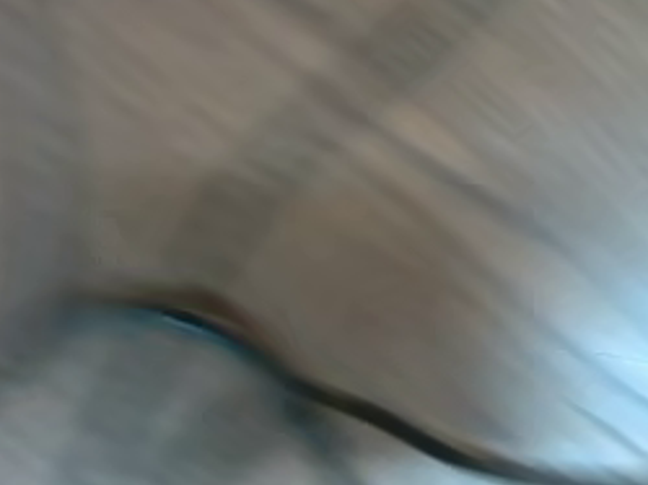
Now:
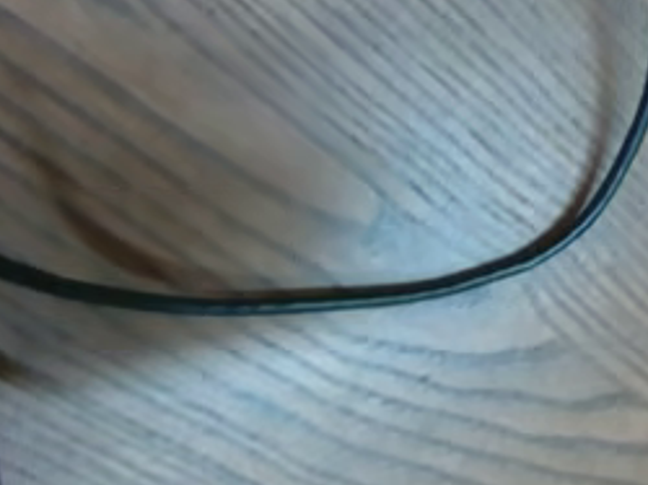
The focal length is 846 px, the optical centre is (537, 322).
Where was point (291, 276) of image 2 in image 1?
[624, 462]
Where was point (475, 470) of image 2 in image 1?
out of view
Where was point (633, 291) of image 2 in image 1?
out of view
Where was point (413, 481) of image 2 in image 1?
out of view
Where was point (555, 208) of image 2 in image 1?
out of view
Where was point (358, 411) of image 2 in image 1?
out of view
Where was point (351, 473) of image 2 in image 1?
out of view
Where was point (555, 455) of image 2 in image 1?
out of view
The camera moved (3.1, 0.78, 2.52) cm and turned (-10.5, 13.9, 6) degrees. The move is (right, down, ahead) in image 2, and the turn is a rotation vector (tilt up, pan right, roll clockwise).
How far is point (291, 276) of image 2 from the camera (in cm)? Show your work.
In image 1: (624, 462)
Lens distortion: small
Without the rotation = (624, 462) rotated by (10.5, -13.9, -6) degrees = (424, 306)
Shift in x = 424 - 291 = 133 px
Pixels from centre = 424 - 537 = -113 px
Depth = (focal length · move right - pixels from centre · move ahead) / shift = (846 · 3.1 - (-113) · 2.52) / 133 = (2622.6 - (-284.76)) / 133 = 2907.36 / 133 = 21.9 cm
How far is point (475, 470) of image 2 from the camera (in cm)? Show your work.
In image 1: out of view, so can't triangulate
Estimated depth ≈ 25.5 cm
